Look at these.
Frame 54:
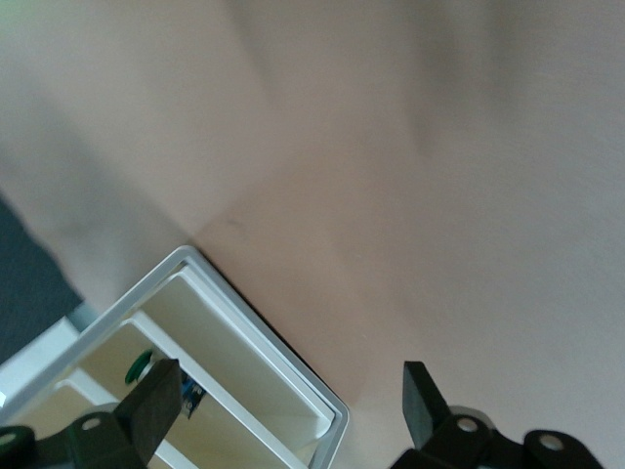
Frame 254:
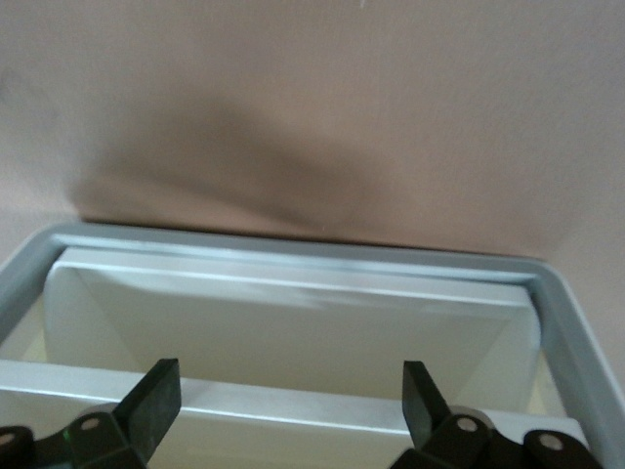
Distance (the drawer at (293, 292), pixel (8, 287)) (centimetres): 13.9
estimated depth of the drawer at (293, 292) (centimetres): 20.0
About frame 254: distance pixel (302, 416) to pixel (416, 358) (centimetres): 11.6
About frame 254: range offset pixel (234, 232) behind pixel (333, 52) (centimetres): 7.5
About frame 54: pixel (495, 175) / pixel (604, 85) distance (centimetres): 6.0
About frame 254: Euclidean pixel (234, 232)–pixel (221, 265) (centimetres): 2.2
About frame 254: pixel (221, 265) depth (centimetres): 19.8
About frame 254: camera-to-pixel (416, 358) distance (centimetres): 23.8
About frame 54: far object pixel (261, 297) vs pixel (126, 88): pixel (261, 297)
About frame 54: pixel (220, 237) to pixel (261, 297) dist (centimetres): 7.9
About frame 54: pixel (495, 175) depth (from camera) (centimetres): 20.5
